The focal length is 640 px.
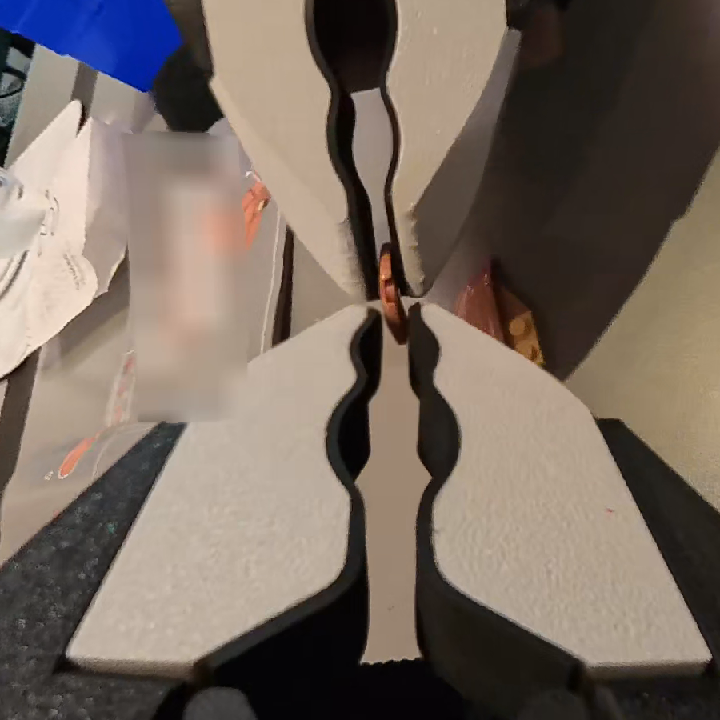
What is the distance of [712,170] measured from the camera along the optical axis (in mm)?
151

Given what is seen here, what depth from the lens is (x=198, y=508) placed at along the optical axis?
80mm

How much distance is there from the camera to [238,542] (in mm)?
75

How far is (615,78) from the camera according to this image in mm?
177

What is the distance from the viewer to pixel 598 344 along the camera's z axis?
15.9 centimetres

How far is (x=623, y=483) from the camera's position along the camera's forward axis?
0.082 meters

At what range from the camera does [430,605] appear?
7.3 centimetres
